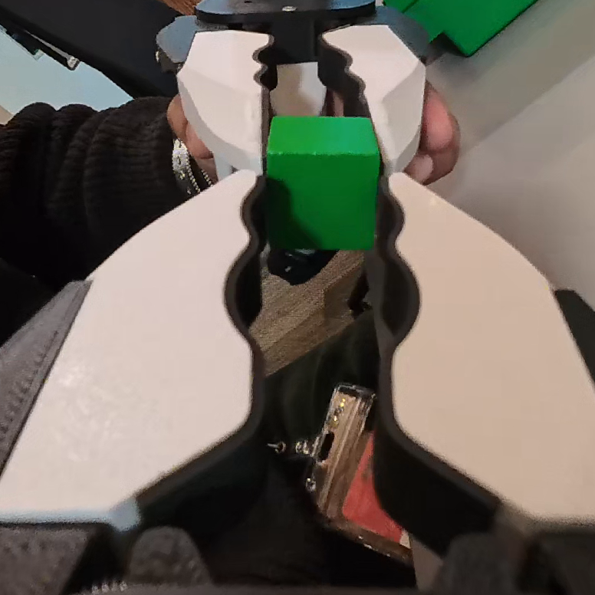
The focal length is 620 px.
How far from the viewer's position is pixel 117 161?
374 mm

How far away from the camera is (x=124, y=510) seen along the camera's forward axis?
69 millimetres

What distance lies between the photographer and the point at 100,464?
7.3cm

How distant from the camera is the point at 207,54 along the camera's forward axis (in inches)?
7.57

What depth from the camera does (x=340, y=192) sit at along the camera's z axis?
137mm

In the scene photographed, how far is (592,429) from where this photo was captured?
7.5cm

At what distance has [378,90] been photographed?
16.7 centimetres

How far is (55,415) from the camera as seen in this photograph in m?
0.078

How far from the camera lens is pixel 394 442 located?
0.245 feet
